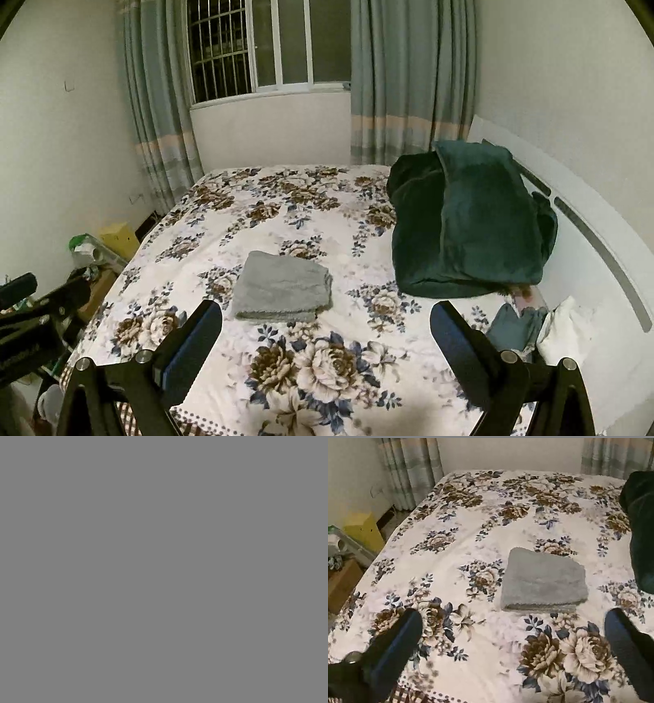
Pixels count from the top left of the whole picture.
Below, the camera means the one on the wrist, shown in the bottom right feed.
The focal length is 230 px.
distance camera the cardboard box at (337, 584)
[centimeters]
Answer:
132
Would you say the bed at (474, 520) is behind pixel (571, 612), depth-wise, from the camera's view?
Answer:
yes
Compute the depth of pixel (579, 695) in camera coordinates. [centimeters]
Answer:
56
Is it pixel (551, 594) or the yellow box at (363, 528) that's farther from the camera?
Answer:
yellow box at (363, 528)
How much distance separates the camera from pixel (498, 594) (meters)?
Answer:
0.85
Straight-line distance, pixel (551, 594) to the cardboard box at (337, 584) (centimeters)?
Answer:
142
